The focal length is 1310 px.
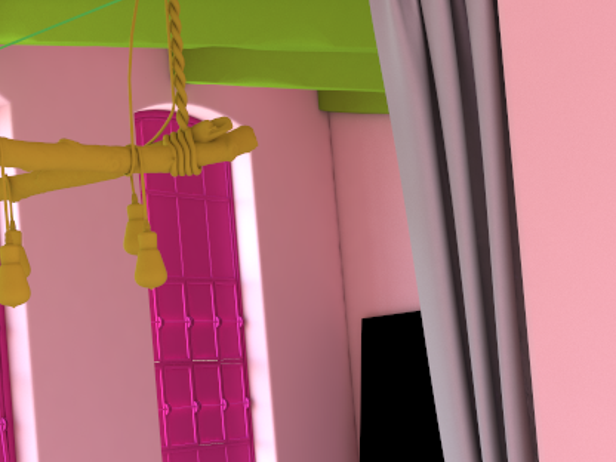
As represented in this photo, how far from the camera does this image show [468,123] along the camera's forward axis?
323cm

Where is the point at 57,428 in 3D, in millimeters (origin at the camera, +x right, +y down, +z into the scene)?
(-1501, 1181, 7728)

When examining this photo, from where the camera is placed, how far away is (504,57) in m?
2.96

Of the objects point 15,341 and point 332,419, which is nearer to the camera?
point 15,341

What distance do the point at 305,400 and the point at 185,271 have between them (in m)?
1.41

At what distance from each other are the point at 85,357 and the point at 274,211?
7.64 ft

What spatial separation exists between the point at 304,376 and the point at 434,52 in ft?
22.6

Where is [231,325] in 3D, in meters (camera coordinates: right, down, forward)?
(-0.55, 0.68, 9.58)

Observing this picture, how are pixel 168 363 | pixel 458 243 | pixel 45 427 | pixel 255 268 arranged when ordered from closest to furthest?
pixel 458 243
pixel 45 427
pixel 168 363
pixel 255 268

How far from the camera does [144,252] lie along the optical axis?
13.2 ft

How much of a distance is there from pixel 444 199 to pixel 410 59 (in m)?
0.35

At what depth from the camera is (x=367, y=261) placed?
10.3 m

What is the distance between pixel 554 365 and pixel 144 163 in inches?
67.3

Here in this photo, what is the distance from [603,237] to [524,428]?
461 millimetres

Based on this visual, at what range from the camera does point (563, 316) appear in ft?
9.33

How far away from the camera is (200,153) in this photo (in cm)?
429

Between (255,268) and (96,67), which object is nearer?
(96,67)

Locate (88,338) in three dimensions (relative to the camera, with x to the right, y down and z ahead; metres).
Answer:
(-1.36, 0.66, 8.06)

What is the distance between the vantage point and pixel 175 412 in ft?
29.3

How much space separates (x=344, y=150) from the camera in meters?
10.5

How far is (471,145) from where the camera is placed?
3232 mm

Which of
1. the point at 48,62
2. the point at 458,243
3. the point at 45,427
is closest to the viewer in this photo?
the point at 458,243
